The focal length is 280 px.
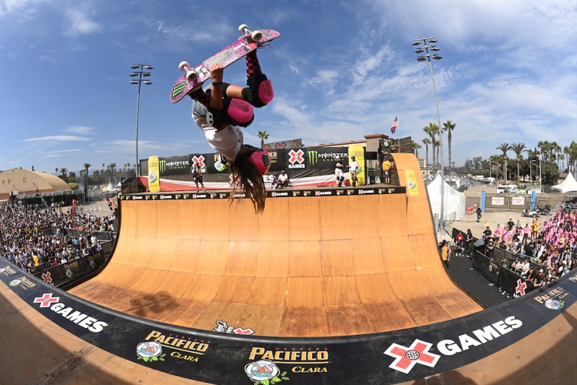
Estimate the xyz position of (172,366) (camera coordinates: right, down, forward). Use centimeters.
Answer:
(-171, 256, 411)

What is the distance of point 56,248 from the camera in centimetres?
1711

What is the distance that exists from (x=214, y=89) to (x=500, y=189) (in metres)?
58.5

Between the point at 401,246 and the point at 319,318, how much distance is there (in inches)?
189

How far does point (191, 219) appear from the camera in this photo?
1283 centimetres

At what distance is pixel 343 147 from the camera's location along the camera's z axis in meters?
17.7

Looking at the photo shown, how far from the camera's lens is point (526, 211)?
89.8 feet

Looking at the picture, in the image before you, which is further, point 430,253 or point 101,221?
point 101,221

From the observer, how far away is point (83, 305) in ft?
19.5

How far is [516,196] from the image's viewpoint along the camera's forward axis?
30.1 metres

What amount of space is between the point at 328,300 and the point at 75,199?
219 feet

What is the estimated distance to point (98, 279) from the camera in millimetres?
12360

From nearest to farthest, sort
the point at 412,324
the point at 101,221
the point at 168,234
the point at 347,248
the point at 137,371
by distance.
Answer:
the point at 137,371
the point at 412,324
the point at 347,248
the point at 168,234
the point at 101,221

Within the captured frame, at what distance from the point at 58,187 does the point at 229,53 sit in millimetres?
92914

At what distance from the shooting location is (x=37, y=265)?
14.8 meters

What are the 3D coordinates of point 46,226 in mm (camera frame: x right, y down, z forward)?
(-22135, 3085, 25510)

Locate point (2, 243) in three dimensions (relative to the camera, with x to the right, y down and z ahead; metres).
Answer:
(-20.90, 3.70, 20.41)

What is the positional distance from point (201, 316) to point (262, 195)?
6338 mm

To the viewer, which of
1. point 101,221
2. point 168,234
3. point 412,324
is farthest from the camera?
point 101,221

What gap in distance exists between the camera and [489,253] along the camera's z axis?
13.1 m

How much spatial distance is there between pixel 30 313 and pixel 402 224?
38.5ft

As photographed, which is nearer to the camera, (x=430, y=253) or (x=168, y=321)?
(x=168, y=321)

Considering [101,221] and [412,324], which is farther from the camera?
[101,221]
